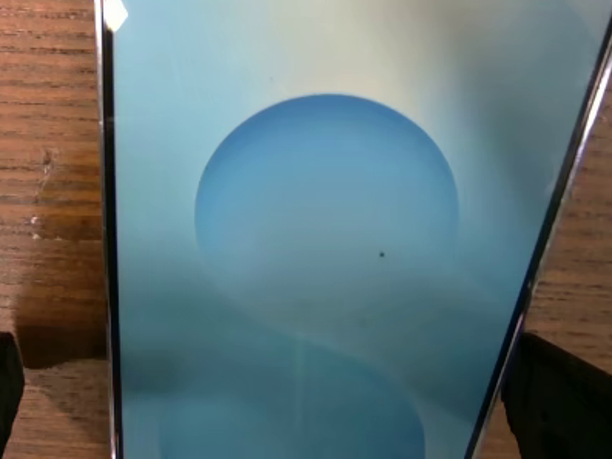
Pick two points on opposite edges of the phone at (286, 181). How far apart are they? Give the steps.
True span ≈ 7.6 cm
Opposite edges: (104, 181), (569, 181)
Apparent span = 569 - 104 = 465 px
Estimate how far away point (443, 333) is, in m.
0.090
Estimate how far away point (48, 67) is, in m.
0.081
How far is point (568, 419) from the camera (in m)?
0.077
